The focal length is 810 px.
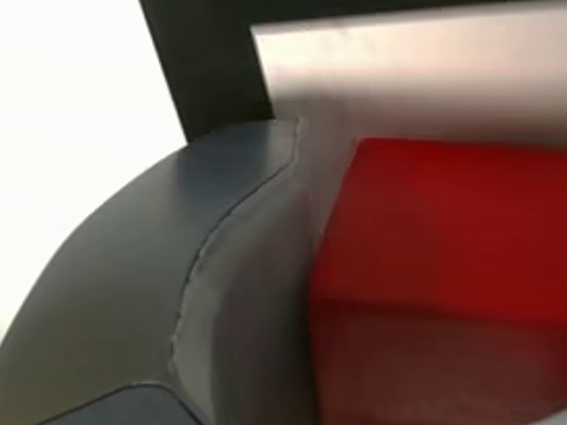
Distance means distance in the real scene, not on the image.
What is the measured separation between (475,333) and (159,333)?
1.85 inches

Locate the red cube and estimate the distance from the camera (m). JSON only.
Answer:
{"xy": [460, 285], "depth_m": 0.111}

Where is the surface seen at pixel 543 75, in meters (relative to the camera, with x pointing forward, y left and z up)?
(0.126, -0.041, 0.022)

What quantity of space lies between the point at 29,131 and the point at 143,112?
0.025 meters

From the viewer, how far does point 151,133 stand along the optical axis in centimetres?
15.1

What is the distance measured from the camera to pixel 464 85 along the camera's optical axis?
130mm

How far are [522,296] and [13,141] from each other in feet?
0.336

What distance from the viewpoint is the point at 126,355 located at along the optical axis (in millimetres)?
81

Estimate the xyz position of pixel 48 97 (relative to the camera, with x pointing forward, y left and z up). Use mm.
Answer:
(150, 44, 21)

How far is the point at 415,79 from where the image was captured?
13.2cm

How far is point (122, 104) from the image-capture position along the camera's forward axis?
0.485 feet

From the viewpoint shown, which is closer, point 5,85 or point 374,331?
point 374,331

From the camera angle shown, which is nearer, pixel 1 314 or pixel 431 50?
pixel 431 50

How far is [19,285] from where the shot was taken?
7.44 inches

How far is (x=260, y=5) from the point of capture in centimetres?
12.9

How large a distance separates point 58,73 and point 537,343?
0.309ft

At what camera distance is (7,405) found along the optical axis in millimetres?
78

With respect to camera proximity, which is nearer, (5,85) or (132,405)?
(132,405)
